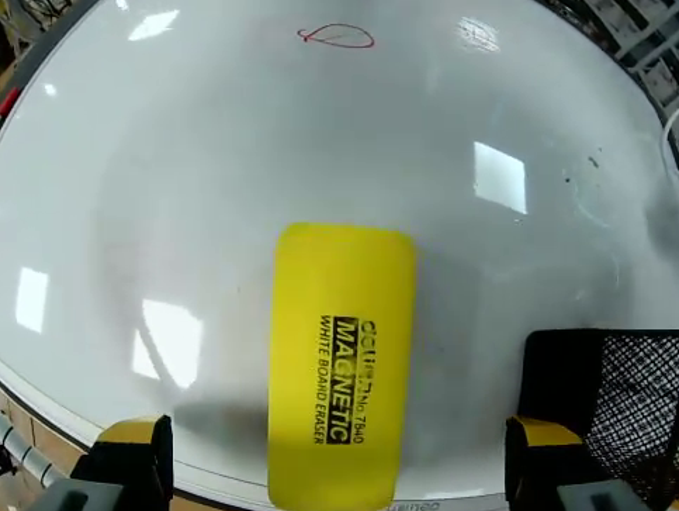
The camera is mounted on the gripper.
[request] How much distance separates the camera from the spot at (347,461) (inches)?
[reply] about 3.4 in
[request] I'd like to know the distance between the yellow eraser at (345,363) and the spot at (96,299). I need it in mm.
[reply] about 130 mm
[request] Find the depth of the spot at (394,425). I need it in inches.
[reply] about 3.6 in
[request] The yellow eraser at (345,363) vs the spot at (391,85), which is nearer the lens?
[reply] the yellow eraser at (345,363)
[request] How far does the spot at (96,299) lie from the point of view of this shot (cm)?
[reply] about 11.4 cm
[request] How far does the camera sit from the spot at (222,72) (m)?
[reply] about 0.147 m
